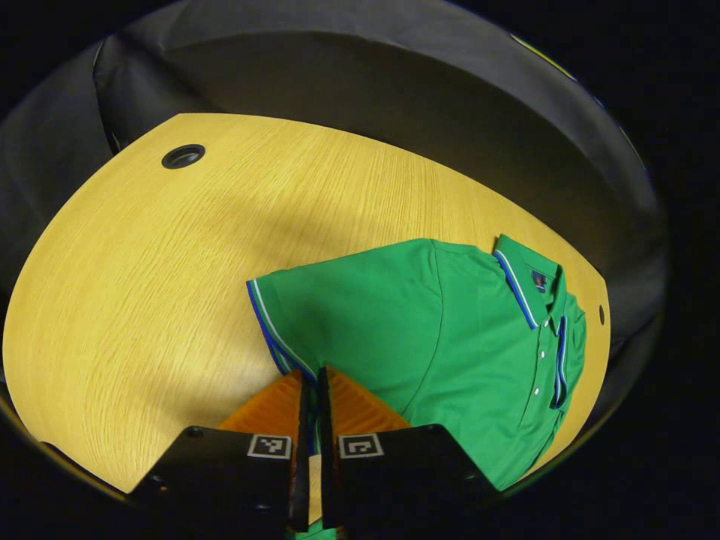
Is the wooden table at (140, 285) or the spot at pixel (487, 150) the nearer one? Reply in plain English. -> The closer one is the wooden table at (140, 285).
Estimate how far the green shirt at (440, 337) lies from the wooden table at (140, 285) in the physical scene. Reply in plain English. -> It's about 9.0 in.
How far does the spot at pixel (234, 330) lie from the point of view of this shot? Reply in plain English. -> Depth: 5.0 in.
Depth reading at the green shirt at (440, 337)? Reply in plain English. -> Looks like 6.7 in.
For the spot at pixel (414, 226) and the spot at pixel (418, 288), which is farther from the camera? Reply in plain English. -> The spot at pixel (414, 226) is further.
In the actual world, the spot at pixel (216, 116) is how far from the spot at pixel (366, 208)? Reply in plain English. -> That's roughly 11.5 in.
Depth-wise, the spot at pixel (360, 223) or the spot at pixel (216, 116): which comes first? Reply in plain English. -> The spot at pixel (360, 223) is closer.
